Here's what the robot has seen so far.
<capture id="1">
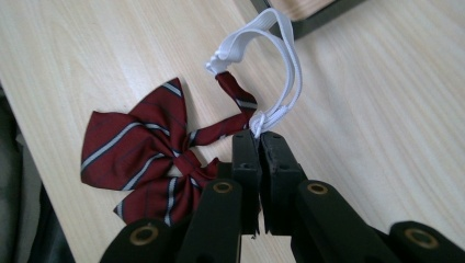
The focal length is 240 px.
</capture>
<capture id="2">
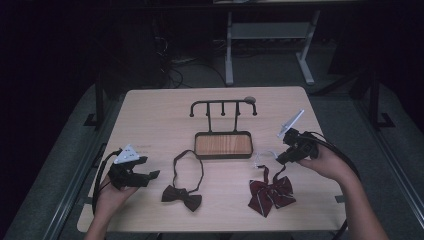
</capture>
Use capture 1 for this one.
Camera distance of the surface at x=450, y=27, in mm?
roughly 180 mm

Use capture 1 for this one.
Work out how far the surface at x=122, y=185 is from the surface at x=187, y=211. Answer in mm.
roughly 55 mm

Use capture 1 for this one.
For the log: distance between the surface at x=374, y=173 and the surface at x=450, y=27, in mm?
roughly 126 mm

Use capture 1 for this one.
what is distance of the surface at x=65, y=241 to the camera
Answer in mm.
roughly 297 mm

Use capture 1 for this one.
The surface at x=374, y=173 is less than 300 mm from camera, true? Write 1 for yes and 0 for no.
1

